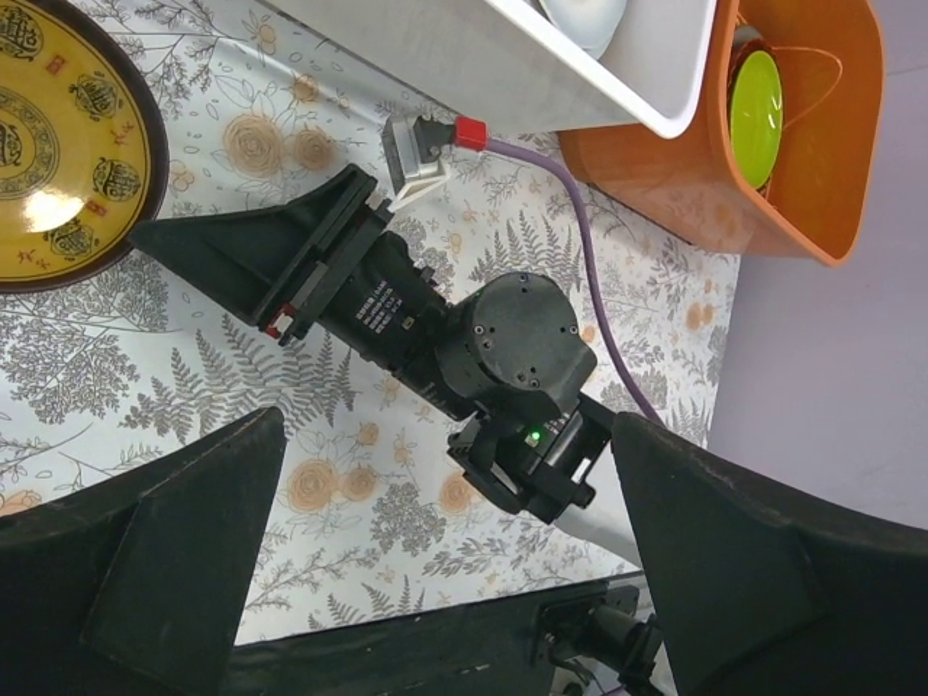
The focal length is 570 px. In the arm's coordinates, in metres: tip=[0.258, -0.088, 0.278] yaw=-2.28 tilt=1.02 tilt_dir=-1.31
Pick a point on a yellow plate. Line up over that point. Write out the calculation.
Yellow plate: at (81, 129)
Going straight down, the gripper lands at: (158, 352)
Error right in the image ≈ -0.036 m
Error up in the image ≈ 0.122 m
Image right, in the arm's axes = (cos(yaw), sin(yaw)) = (cos(-2.28), sin(-2.28)) = (-0.651, -0.759)
Image up, in the arm's axes = (-sin(yaw), cos(yaw)) = (0.759, -0.651)
Move = error right × image right + error up × image up = -0.036 × (-0.651, -0.759) + 0.122 × (0.759, -0.651) = (0.116, -0.052) m
Goal = tip + move = (0.258, -0.088) + (0.116, -0.052) = (0.374, -0.140) m
Length of the move = √(0.116² + (-0.052)²) = 0.127 m
Already lined up (within 0.02 m)? 0.127 ≥ 0.02, so no
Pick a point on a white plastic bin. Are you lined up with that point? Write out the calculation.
White plastic bin: at (490, 58)
Going straight down, the gripper lands at: (158, 352)
Error right in the image ≈ 0.149 m
Error up in the image ≈ 0.173 m
Image right, in the arm's axes = (cos(yaw), sin(yaw)) = (cos(-2.28), sin(-2.28)) = (-0.651, -0.759)
Image up, in the arm's axes = (-sin(yaw), cos(yaw)) = (0.759, -0.651)
Move = error right × image right + error up × image up = 0.149 × (-0.651, -0.759) + 0.173 × (0.759, -0.651) = (0.034, -0.226) m
Goal = tip + move = (0.258, -0.088) + (0.034, -0.226) = (0.292, -0.314) m
Length of the move = √(0.034² + (-0.226)²) = 0.229 m
Lined up (within 0.02 m)? 0.229 ≥ 0.02, so no
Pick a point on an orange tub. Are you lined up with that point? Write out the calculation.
Orange tub: at (685, 181)
Going straight down, the gripper lands at: (158, 352)
Error right in the image ≈ 0.379 m
Error up in the image ≈ 0.134 m
Image right, in the arm's axes = (cos(yaw), sin(yaw)) = (cos(-2.28), sin(-2.28)) = (-0.651, -0.759)
Image up, in the arm's axes = (-sin(yaw), cos(yaw)) = (0.759, -0.651)
Move = error right × image right + error up × image up = 0.379 × (-0.651, -0.759) + 0.134 × (0.759, -0.651) = (-0.145, -0.375) m
Goal = tip + move = (0.258, -0.088) + (-0.145, -0.375) = (0.113, -0.463) m
Length of the move = √((-0.145)² + (-0.375)²) = 0.402 m
Lined up (within 0.02 m)? 0.402 ≥ 0.02, so no
